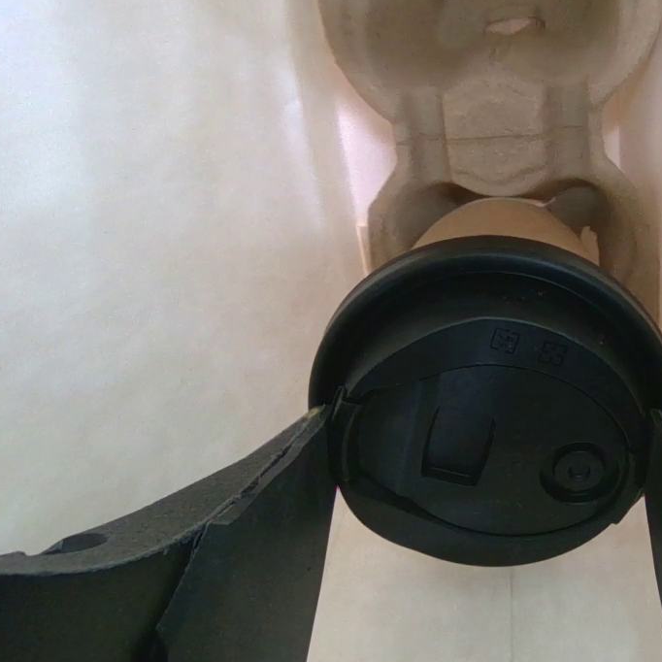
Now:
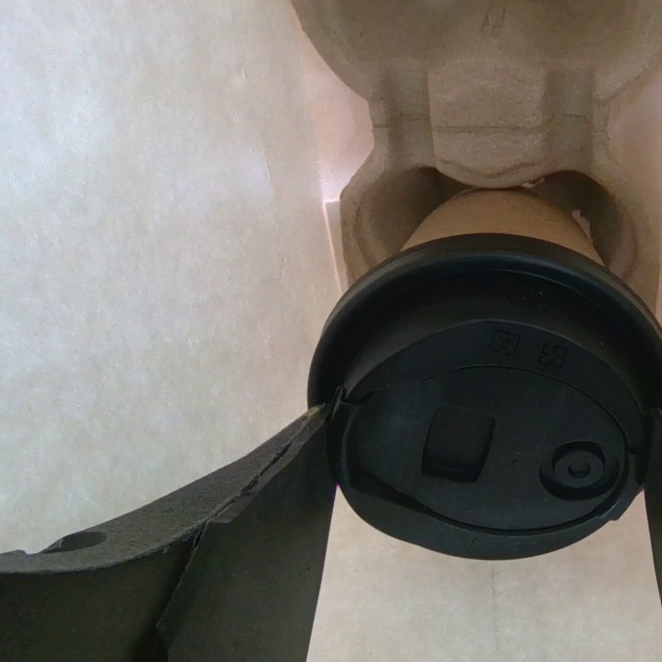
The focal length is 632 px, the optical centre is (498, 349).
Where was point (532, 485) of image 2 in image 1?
moved
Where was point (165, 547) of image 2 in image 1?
on the gripper
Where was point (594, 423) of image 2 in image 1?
moved
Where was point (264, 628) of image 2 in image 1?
on the gripper
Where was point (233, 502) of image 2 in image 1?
on the gripper
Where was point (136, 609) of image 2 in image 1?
on the gripper
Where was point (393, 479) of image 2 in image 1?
moved
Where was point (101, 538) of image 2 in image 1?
on the gripper
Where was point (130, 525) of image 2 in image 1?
on the gripper
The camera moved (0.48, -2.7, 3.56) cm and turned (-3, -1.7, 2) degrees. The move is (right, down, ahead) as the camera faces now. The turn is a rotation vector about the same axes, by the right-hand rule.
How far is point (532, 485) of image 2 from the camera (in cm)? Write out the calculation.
Match in image 1: it moved, so can't triangulate
Depth by eye: about 14.4 cm
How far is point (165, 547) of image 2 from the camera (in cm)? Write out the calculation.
Match in image 1: it moves with the camera, so can't triangulate
Depth by eye: about 7.1 cm
